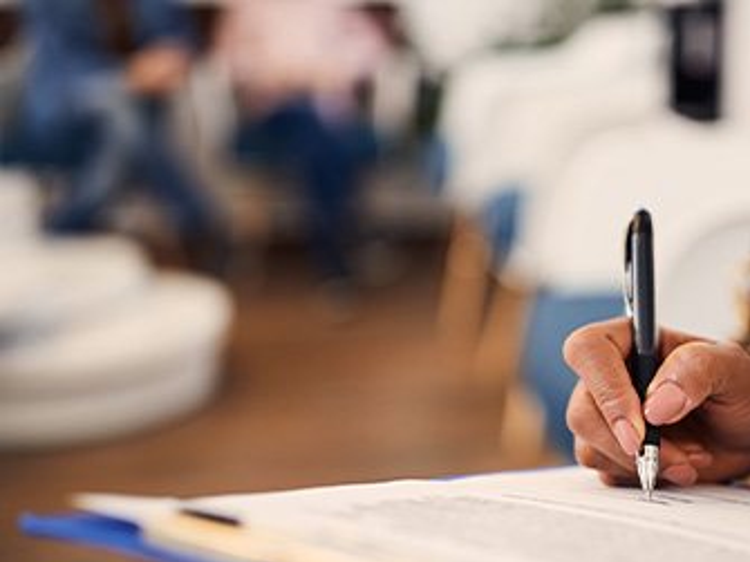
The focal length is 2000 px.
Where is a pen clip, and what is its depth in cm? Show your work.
Pixel: (627, 274)
Opposite edges: (627, 316), (630, 225)
Size in the image = sqrt((630 - 627)^2 + (316 - 225)^2) = 91 px
Real size ≈ 4.5 cm
Depth = focal length * real size / size in the image = 2000 * 4.5 / 91 = 98.9 cm
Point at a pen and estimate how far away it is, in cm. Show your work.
Pixel: (643, 334)
Opposite edges: (636, 211), (650, 498)
Size in the image = sqrt((650 - 636)^2 + (498 - 211)^2) = 287 px
Real size ≈ 13.7 cm
Depth = focal length * real size / size in the image = 2000 * 13.7 / 287 = 95.5 cm
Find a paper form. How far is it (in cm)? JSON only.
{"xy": [603, 556], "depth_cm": 77.0}
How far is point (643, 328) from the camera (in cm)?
95.1
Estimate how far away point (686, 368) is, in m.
0.914
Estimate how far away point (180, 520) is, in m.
0.773
